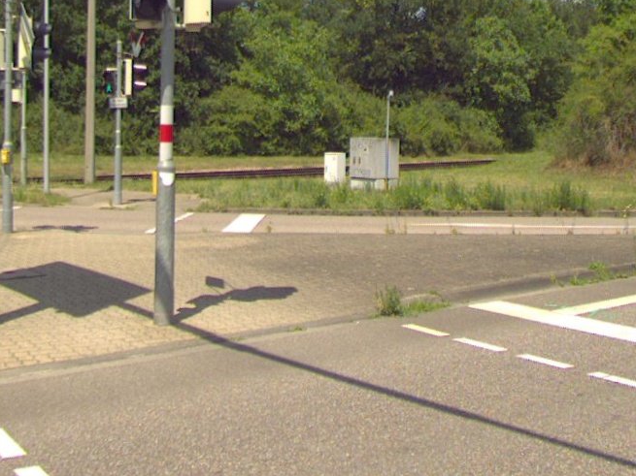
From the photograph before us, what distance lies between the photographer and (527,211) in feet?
72.1

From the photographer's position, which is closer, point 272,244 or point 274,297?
point 274,297

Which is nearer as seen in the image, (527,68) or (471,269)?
(471,269)

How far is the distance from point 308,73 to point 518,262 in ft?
128

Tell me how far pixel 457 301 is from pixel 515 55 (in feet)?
181

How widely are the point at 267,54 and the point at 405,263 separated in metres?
39.7

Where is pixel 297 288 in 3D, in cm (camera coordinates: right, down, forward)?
(-21, 48, 984)

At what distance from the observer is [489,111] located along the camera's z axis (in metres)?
63.1

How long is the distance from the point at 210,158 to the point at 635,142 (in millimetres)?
18322

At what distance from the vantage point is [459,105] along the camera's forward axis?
58.2 metres

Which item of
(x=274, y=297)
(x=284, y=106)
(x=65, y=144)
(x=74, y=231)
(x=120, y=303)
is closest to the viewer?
(x=120, y=303)

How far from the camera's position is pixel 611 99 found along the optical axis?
35.3m

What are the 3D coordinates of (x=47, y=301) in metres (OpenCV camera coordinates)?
(-2.47, 0.55, 8.73)

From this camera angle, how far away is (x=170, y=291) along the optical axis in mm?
9509

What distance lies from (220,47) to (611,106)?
22481 mm

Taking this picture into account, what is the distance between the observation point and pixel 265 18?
5576 cm

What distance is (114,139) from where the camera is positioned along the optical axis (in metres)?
45.5

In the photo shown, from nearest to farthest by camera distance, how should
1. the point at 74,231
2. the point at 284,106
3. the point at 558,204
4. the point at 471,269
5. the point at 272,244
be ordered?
the point at 471,269 < the point at 272,244 < the point at 74,231 < the point at 558,204 < the point at 284,106

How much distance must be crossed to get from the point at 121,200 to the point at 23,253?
1027 cm

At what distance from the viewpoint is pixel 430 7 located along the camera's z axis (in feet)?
197

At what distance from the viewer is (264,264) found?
37.3 ft

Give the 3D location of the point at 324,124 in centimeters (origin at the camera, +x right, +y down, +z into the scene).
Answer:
(34, -578, 5074)

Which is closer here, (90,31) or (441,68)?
(90,31)
